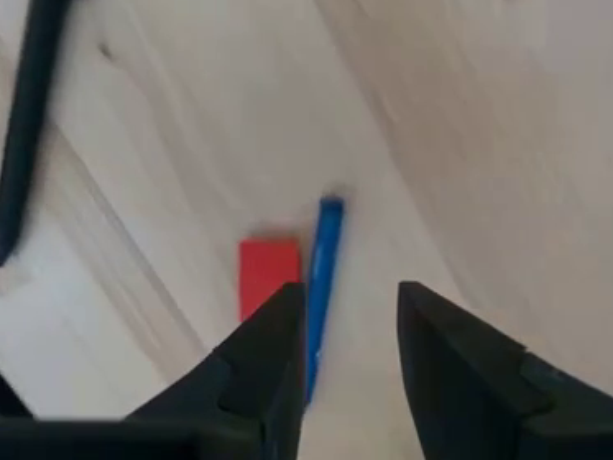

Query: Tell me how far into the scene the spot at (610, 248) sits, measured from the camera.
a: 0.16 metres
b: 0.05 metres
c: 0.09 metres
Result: a
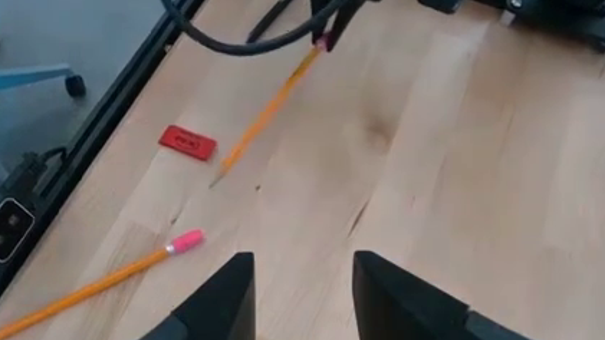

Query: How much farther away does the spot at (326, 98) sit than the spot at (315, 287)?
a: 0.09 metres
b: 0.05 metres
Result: a
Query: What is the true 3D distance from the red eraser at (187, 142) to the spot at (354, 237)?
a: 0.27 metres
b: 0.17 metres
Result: b
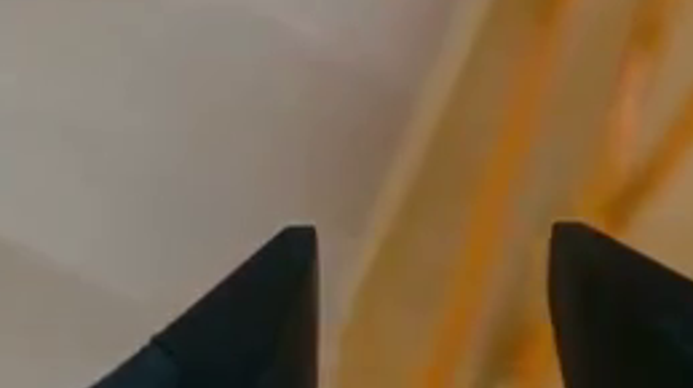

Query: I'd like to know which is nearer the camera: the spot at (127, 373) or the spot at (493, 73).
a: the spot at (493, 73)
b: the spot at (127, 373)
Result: b
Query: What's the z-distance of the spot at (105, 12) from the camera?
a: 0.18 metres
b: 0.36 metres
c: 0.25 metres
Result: c
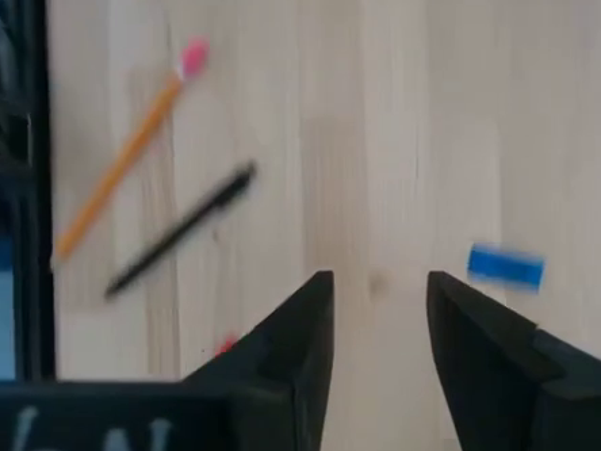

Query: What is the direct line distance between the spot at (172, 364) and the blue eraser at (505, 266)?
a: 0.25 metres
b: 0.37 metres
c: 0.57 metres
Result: a
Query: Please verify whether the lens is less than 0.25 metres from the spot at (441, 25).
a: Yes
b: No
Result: b
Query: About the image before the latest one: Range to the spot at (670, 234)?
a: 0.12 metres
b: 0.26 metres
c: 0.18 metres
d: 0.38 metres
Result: b
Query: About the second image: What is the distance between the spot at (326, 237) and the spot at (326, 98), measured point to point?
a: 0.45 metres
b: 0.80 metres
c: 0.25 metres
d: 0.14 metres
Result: d
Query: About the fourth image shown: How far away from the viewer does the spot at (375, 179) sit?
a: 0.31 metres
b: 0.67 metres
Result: a
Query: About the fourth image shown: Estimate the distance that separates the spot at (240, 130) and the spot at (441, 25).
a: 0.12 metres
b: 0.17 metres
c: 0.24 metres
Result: b
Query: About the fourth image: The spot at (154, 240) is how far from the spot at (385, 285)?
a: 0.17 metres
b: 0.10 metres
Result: a
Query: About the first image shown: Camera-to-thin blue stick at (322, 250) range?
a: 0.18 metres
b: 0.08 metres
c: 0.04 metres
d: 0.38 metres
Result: a
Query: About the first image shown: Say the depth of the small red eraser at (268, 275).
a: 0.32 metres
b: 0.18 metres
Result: b
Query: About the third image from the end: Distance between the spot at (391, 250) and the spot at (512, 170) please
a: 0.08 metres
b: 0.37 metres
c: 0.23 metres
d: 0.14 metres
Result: d
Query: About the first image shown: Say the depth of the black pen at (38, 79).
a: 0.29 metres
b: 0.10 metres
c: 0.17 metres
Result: c
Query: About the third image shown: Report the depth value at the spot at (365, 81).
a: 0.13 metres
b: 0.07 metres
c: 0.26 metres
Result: c
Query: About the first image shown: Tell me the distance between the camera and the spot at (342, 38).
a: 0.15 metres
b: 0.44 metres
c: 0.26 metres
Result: a
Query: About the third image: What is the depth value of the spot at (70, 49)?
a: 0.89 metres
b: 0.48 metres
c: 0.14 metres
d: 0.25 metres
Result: d
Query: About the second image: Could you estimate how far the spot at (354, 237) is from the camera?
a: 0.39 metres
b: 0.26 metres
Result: a
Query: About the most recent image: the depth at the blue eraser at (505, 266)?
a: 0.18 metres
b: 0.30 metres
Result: b
